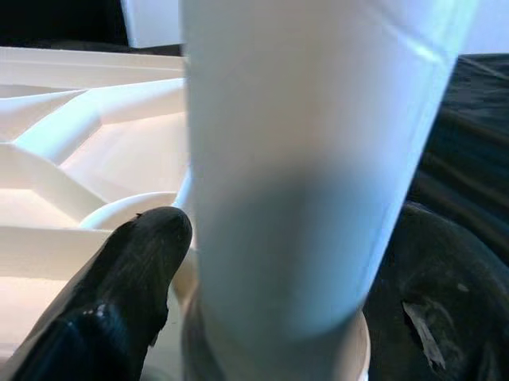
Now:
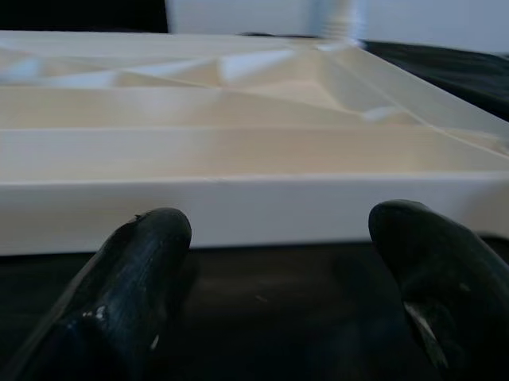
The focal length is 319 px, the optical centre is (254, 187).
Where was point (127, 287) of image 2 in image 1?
on the gripper
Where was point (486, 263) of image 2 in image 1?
on the gripper
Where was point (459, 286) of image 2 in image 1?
on the gripper
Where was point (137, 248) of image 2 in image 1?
on the gripper
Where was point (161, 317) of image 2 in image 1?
on the gripper
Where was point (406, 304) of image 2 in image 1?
on the gripper
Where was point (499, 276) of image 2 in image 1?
on the gripper
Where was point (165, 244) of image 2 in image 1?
on the gripper
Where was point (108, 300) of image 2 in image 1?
on the gripper
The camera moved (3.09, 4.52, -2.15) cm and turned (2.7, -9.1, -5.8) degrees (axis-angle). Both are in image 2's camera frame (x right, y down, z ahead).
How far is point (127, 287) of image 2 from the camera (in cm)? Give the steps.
In image 1: it moves with the camera, so can't triangulate
Depth by eye ≈ 6.2 cm
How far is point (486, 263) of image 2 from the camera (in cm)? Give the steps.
In image 1: it moves with the camera, so can't triangulate
Depth by eye ≈ 6.1 cm
